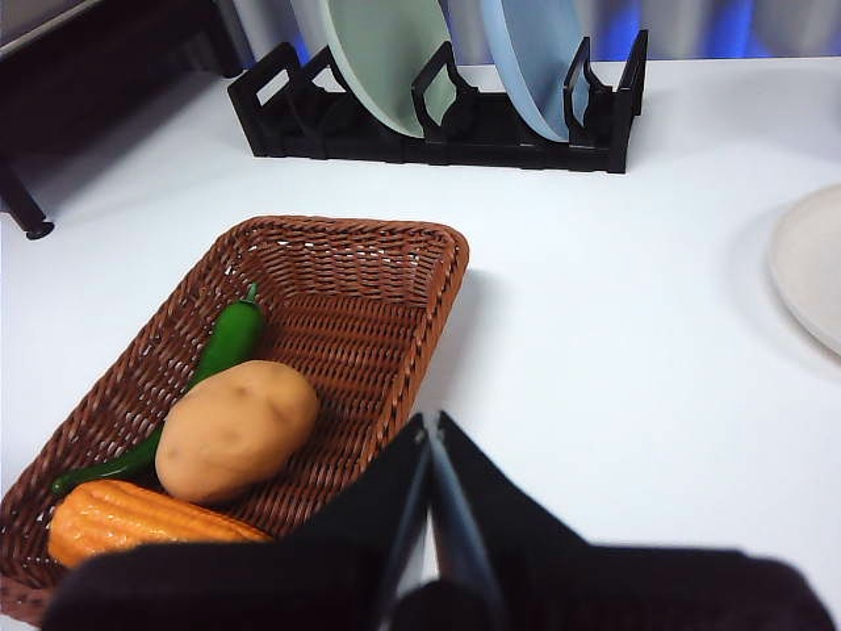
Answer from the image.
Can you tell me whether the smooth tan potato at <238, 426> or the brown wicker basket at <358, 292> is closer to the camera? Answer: The smooth tan potato
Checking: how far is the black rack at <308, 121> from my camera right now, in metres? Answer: Approx. 0.654 m
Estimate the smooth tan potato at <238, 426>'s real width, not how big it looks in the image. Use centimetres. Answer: Approx. 6.3 cm
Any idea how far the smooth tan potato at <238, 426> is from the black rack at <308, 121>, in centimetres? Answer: Approx. 44.1 cm
